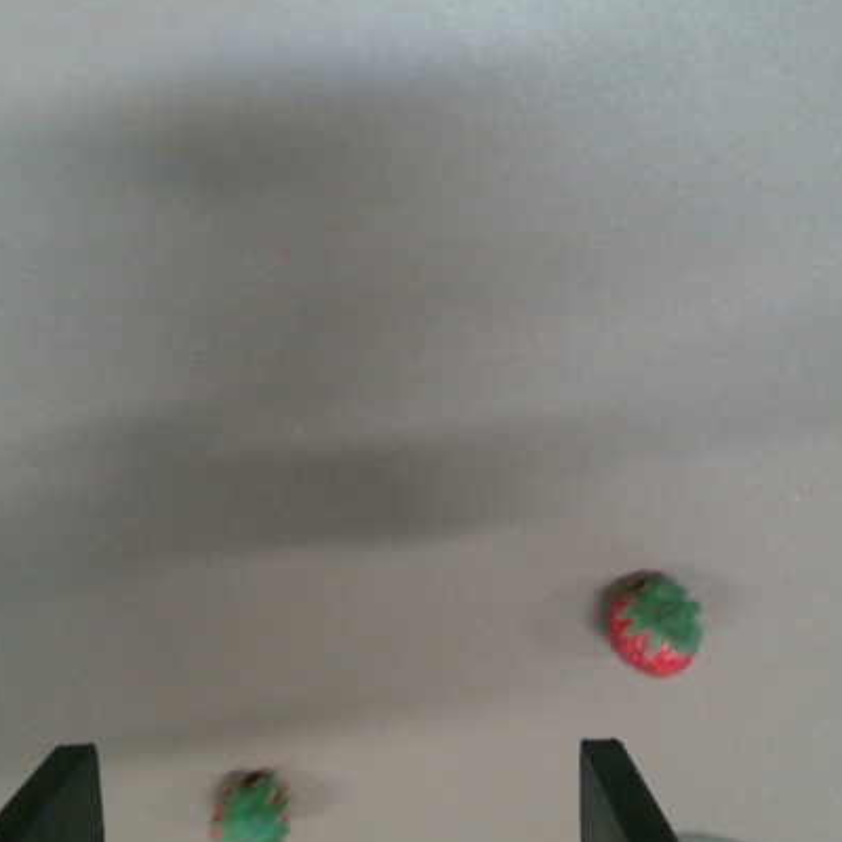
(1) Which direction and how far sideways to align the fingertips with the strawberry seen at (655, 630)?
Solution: right 103 millimeters
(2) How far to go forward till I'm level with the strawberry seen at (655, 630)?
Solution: about 120 millimeters
